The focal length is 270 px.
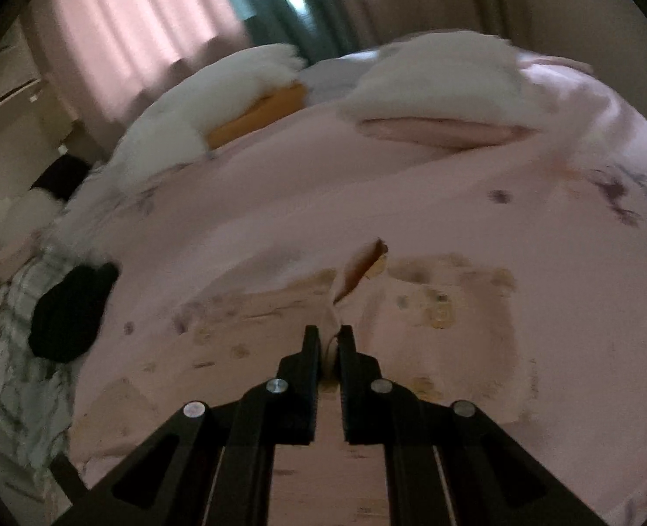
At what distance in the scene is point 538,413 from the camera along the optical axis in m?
0.122

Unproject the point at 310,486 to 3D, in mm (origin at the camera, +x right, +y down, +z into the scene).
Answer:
(-11, 166, 150)

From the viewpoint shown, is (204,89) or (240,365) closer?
(240,365)

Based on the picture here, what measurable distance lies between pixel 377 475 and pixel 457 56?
0.482 metres

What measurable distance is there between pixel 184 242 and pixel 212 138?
0.702ft

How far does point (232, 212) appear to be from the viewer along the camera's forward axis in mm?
426

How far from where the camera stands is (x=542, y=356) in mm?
146

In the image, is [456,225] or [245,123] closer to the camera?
[456,225]

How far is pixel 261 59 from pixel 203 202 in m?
0.352

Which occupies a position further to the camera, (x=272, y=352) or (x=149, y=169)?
(x=149, y=169)

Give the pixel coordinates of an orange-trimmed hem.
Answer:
[364, 261]

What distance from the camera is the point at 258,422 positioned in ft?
0.204

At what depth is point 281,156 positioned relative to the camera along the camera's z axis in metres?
0.402

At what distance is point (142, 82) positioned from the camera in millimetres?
817

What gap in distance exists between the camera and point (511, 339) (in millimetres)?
165

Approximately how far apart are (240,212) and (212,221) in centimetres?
6.2

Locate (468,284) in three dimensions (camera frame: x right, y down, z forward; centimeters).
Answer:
(12.6, 1.8, 21.0)

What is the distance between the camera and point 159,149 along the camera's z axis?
0.428 meters
